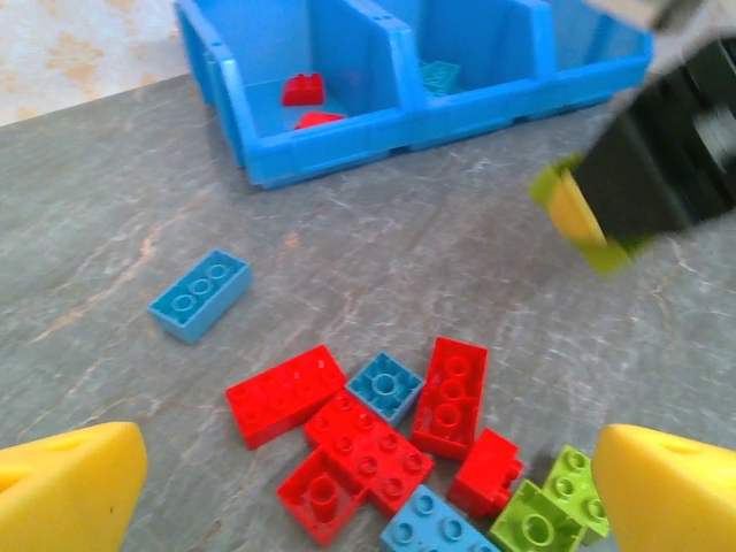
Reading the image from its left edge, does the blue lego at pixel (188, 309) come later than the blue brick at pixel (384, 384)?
no
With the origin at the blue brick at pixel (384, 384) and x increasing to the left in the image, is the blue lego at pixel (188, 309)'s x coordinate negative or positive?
positive
